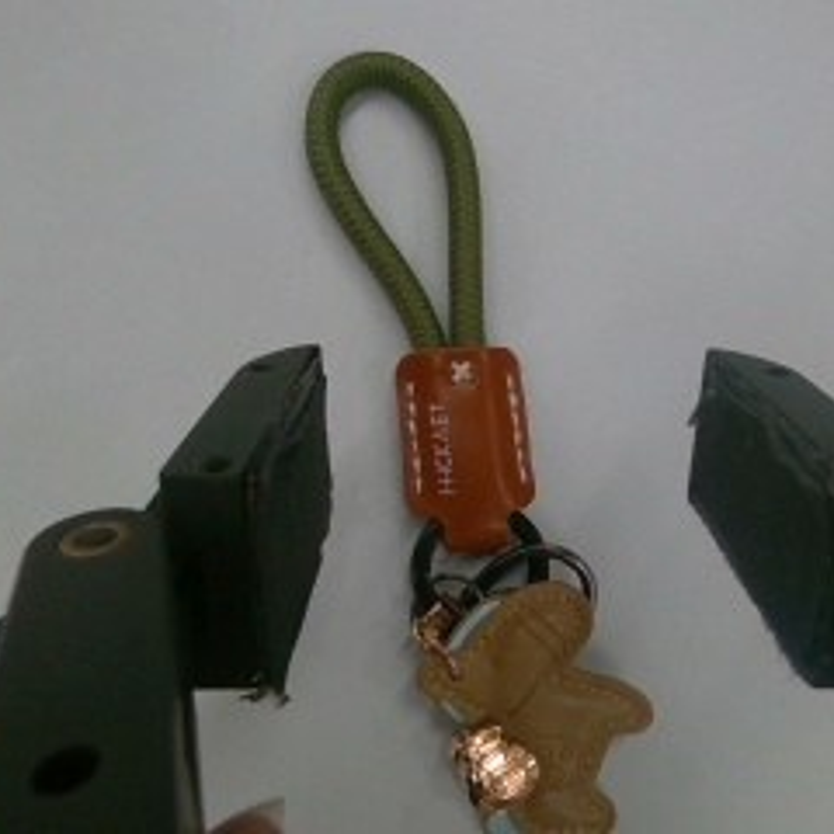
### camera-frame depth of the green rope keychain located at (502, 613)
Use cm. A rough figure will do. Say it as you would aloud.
fourteen centimetres

